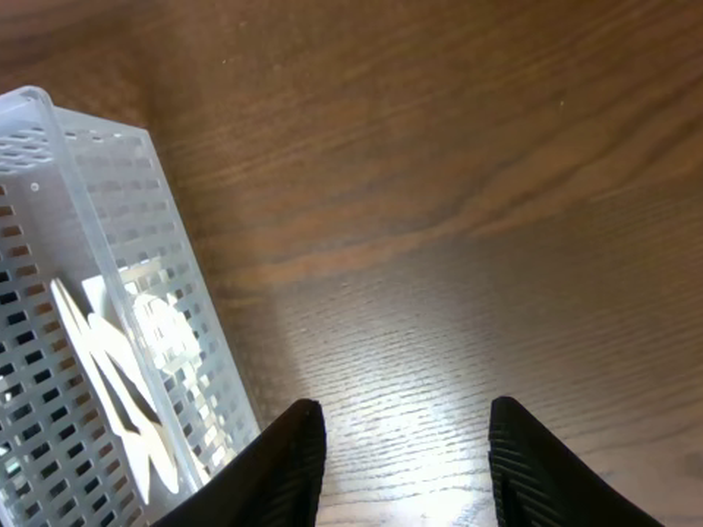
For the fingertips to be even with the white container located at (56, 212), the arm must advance 22.7 centimeters.
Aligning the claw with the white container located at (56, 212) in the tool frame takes 23.1 centimeters to the left and 3.0 centimeters down.
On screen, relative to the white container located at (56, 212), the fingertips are lower.
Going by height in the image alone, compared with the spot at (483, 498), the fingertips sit higher.
